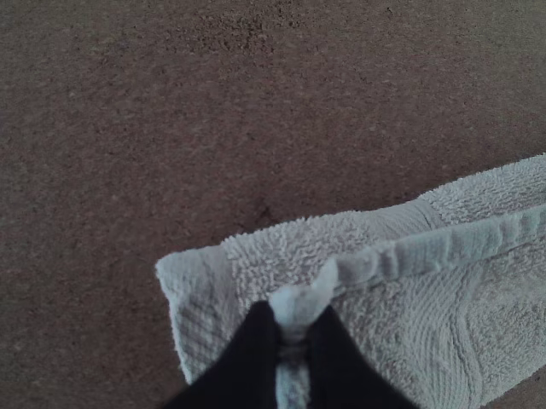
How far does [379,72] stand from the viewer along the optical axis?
17.1cm

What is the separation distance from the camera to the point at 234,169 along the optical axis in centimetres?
15.1

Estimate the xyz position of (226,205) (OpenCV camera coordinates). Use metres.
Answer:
(-0.021, -0.002, 0.149)

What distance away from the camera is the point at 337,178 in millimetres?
161

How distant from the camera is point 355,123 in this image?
0.542 ft

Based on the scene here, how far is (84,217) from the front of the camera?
135mm

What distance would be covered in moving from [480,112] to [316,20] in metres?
0.080

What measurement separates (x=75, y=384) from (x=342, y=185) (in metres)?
0.115

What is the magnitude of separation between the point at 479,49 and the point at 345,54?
7.1cm

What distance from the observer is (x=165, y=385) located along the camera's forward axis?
0.450 ft

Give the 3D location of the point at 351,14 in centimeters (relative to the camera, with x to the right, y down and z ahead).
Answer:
(2.3, -7.9, 17.0)

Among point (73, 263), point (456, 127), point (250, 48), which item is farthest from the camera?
point (456, 127)

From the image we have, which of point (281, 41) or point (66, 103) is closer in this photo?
point (66, 103)

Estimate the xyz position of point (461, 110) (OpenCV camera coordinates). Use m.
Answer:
(0.070, -0.043, 0.180)

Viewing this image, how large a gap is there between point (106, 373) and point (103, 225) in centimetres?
4.8

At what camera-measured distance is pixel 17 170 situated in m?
0.130

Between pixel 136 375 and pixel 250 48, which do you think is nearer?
pixel 136 375

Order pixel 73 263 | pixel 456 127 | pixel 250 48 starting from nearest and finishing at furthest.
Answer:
pixel 73 263 < pixel 250 48 < pixel 456 127

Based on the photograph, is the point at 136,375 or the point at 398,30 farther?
the point at 398,30

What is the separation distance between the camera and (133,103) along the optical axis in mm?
143

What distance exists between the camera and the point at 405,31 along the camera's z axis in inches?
6.97

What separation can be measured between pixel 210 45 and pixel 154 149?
0.042m

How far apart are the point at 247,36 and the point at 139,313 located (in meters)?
0.102
